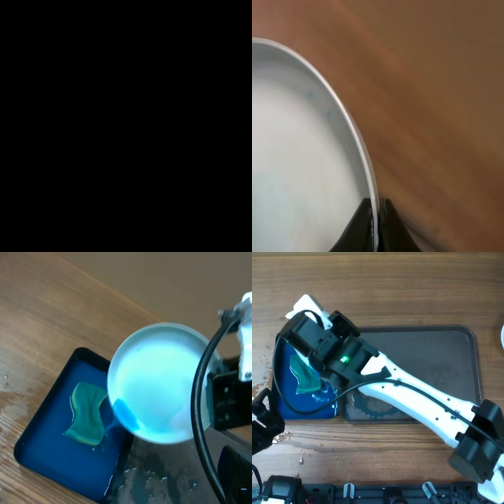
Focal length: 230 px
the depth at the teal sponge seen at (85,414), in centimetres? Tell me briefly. Looks like 42.8 cm.
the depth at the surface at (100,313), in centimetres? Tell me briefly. Looks like 62.8 cm.
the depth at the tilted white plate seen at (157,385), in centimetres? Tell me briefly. Looks like 33.5 cm.
